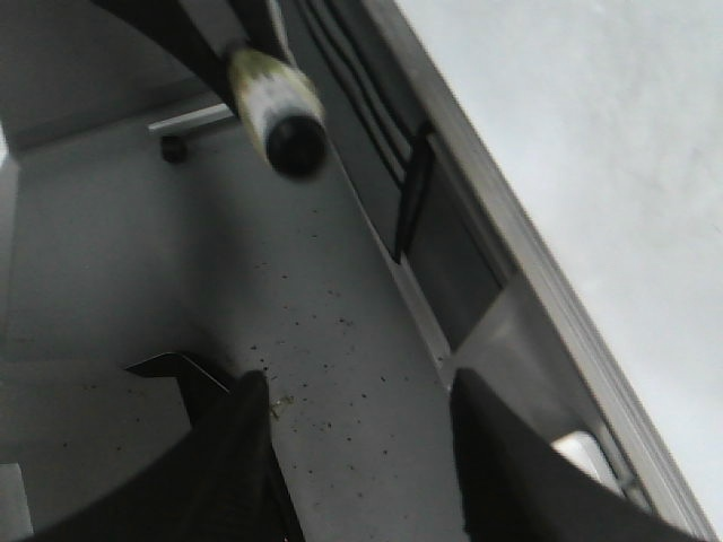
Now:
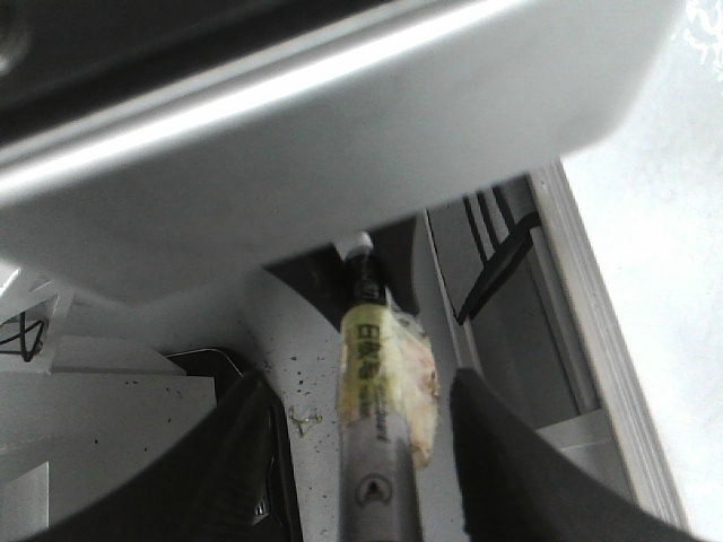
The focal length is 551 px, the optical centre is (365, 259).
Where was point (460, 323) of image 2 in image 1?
[398, 263]
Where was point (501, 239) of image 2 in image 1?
[406, 157]
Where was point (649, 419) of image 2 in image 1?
[537, 240]
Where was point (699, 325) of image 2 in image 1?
[559, 149]
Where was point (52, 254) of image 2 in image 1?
moved
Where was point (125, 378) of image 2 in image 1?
[83, 383]
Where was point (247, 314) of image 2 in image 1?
[199, 316]
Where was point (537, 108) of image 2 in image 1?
out of view
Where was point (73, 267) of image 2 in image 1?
moved
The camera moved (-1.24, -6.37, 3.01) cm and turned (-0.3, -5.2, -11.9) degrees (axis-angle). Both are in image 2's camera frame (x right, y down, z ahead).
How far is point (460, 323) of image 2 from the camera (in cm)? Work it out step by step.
Same point in image 1: (398, 263)
Lens distortion: small
Corrected for the turn = (398, 263) rotated by (0.3, 5.2, 11.9) degrees = (447, 272)
Shift in y = 272 - 323 = -51 px
Pixels from centre = 272 - 259 = 13 px
Depth = (focal length * move down - pixels from centre * move ahead) / shift = (551 * (-6.37) - 13 * 3.01) / (-51) = (-3509.87 - 39.13) / (-51) = -3549 / (-51) = 69.6 cm
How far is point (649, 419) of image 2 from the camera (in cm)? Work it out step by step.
Same point in image 1: (537, 240)
Lens distortion: small
Corrected for the turn = (537, 240) rotated by (0.3, 5.2, 11.9) degrees = (594, 279)
Shift in y = 279 - 419 = -140 px
Pixels from centre = 279 - 259 = 20 px
Depth = (focal length * move down - pixels from centre * move ahead) / shift = (551 * (-6.37) - 20 * 3.01) / (-140) = (-3509.87 - 60.2) / (-140) = -3570.07 / (-140) = 25.5 cm
